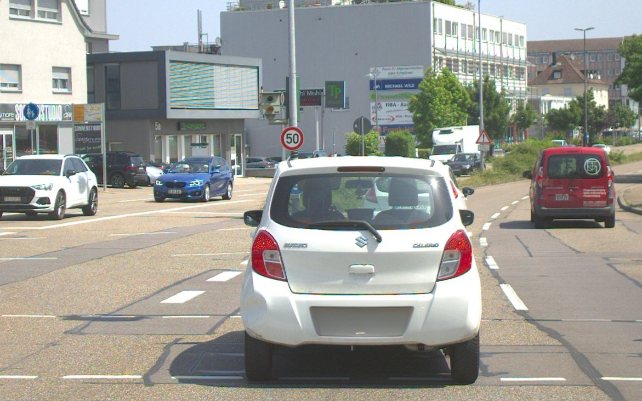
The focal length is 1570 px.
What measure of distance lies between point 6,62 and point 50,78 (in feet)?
13.7

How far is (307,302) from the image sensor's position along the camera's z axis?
10.1 m

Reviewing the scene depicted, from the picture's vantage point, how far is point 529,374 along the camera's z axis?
36.8 ft

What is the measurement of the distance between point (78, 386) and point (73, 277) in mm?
9343

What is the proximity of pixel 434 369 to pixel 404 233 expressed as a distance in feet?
2.98

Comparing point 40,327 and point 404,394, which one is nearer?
point 404,394

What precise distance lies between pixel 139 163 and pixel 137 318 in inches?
2309

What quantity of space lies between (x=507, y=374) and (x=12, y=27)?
64.0 m

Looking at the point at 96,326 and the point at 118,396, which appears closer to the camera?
the point at 118,396

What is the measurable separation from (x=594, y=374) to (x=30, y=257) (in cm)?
1351

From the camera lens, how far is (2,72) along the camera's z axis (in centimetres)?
7176

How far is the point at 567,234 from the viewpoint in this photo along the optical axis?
103ft

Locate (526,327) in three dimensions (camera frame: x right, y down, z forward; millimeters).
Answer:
(1886, 1153, 14497)

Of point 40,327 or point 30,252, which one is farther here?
point 30,252

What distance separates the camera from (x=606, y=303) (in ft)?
55.2

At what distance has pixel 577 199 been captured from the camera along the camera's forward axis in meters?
33.7

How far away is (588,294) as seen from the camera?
18092mm

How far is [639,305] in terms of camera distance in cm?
1671

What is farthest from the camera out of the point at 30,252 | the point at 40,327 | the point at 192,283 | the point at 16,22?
the point at 16,22

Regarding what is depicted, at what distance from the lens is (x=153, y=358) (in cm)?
1199

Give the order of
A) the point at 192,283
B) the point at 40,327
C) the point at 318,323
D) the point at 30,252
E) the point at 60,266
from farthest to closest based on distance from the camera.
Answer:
the point at 30,252 → the point at 60,266 → the point at 192,283 → the point at 40,327 → the point at 318,323

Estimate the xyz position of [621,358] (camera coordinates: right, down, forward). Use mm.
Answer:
(2357, 1230, 12466)

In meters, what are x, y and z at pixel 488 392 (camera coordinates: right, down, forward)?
(1.08, 1.22, 10.17)
